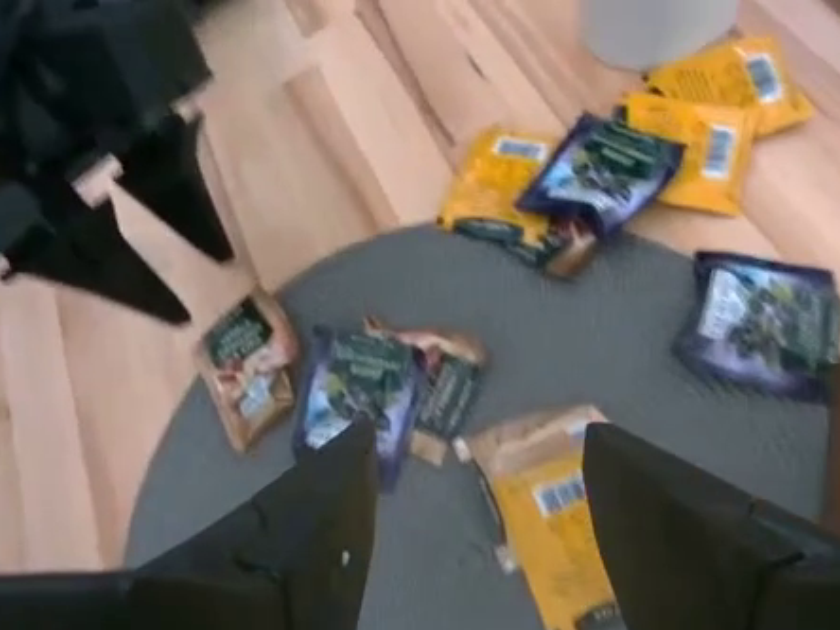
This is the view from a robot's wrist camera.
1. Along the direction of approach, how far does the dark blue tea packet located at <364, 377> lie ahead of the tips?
19.9 cm.
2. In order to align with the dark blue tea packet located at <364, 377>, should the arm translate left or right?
Left.
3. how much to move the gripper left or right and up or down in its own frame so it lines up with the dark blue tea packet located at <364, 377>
Left: 4.4 cm, down: 7.4 cm.
